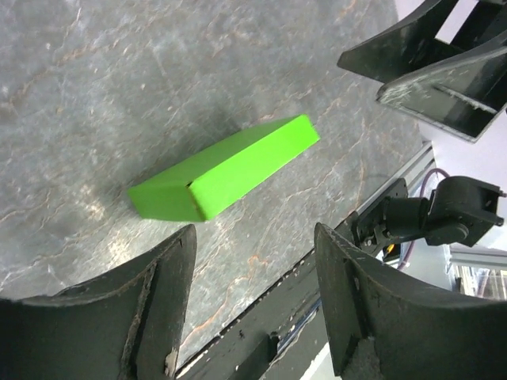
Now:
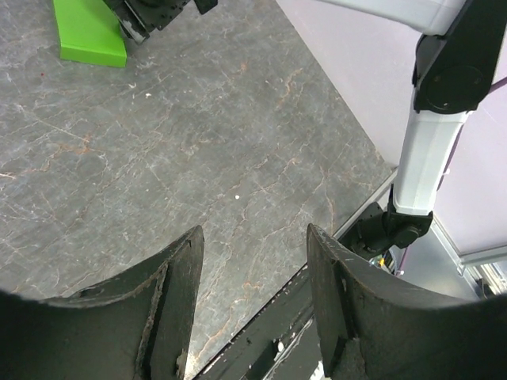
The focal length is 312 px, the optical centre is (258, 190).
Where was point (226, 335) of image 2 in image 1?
[215, 325]
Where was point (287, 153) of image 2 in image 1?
[334, 89]
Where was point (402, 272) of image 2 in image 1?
[407, 264]
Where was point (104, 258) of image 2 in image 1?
[47, 188]
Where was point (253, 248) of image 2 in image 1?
[271, 209]
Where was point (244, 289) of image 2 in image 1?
[249, 264]
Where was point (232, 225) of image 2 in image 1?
hidden
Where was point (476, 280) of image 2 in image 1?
[455, 278]
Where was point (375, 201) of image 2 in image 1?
[403, 177]
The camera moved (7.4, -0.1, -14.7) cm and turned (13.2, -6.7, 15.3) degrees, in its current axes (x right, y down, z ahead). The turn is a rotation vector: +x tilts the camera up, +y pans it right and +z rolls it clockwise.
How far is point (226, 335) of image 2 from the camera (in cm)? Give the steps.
Match in image 1: (215, 325)
Lens distortion: small
With the camera's turn undone = (215, 325) rotated by (-13.2, 6.7, -15.3) degrees = (301, 423)
Disparity in y = 423 − 335 = 88 px
Pixels from centre = 423 − 190 = 233 px
Depth = (focal length × move down − pixels from centre × move ahead) ÷ disparity = (312 × (-0.1) − 233 × (-14.7)) ÷ 88 = (-31.2 − (-3425.1)) ÷ 88 = 3393.9 ÷ 88 = 38.6 cm
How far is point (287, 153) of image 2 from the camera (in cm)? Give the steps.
Match in image 1: (334, 89)
Lens distortion: small
With the camera's turn undone = (334, 89) rotated by (-13.2, 6.7, -15.3) degrees = (349, 141)
Disparity in x = 349 − 287 = 62 px
Pixels from centre = 349 − 258 = 91 px
Depth = (focal length × move right − pixels from centre × move ahead) ÷ disparity = (312 × 7.4 − 91 × (-14.7)) ÷ 62 = (2308.8 − (-1337.7)) ÷ 62 = 3646.5 ÷ 62 = 58.8 cm
